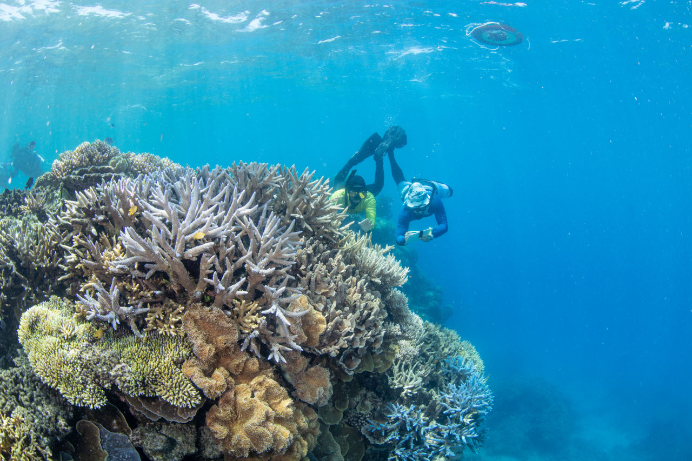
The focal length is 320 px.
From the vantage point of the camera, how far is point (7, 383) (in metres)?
2.50

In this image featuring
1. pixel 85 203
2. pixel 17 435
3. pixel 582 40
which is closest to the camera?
pixel 17 435

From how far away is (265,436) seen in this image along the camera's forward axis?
8.30 feet

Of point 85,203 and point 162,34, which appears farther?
point 162,34

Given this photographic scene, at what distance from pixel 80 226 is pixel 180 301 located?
64.6 inches

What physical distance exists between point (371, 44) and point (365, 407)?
30214mm

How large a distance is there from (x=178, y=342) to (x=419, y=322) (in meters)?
3.88

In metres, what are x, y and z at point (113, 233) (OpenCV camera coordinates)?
(-2.44, 0.03, 3.38)

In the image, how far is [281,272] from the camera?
3168 millimetres

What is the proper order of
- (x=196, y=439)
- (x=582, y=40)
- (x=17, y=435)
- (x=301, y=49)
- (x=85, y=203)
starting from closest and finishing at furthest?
(x=17, y=435) → (x=196, y=439) → (x=85, y=203) → (x=582, y=40) → (x=301, y=49)

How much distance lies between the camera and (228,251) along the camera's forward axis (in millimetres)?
2930

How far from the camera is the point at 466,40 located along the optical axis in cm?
2586

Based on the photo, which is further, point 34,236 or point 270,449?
point 34,236

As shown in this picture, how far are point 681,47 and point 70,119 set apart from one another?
7893 cm

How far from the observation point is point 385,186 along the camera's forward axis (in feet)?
253

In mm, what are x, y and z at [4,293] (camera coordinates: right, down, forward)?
(-3629, 672, 3422)

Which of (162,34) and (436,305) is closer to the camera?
(436,305)

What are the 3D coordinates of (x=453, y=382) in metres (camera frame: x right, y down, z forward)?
(1.87, 2.65, 5.60)

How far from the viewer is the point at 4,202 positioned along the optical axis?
586cm

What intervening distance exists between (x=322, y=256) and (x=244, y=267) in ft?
3.96

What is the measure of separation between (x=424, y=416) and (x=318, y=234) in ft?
10.3

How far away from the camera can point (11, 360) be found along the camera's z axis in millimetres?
3119

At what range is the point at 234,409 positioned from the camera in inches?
104
